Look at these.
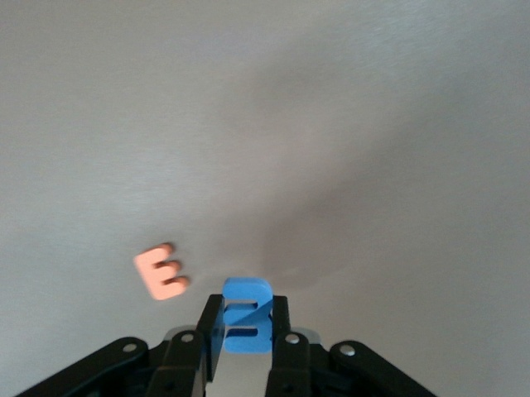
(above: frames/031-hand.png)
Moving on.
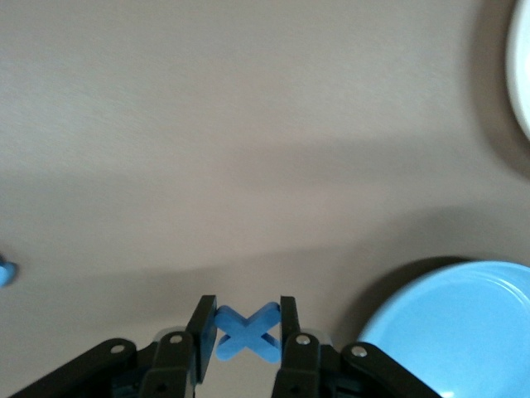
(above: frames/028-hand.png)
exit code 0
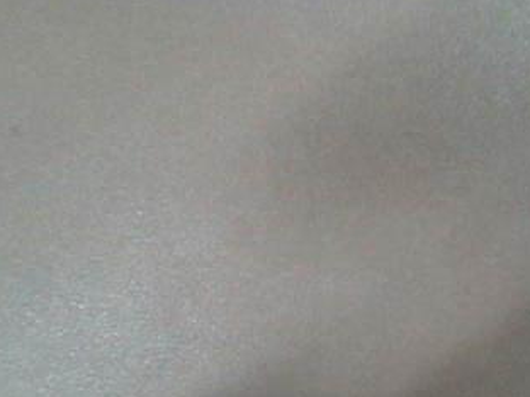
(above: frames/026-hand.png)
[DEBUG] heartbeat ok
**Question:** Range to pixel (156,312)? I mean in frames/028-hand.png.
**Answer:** ~23.4 cm

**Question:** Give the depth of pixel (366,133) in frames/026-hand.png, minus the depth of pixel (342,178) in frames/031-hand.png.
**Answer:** -3.9 cm

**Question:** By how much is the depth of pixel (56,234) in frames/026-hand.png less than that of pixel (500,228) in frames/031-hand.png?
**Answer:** 3.3 cm

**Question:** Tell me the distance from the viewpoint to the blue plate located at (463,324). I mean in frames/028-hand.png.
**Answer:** ~26.1 cm

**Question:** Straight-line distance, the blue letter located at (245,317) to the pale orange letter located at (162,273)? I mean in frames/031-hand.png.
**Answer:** ~6.9 cm

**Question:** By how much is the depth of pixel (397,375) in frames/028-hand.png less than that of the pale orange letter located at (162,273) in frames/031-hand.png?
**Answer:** 9.6 cm

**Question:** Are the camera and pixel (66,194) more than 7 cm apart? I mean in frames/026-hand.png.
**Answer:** Yep

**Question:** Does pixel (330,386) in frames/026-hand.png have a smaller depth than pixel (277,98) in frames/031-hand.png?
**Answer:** Yep

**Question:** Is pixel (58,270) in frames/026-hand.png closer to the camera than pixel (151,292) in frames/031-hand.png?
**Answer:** Yep

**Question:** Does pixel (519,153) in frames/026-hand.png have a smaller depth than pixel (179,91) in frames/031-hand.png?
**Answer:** Yep

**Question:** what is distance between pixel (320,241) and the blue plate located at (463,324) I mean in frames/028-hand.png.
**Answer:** ~14.3 cm

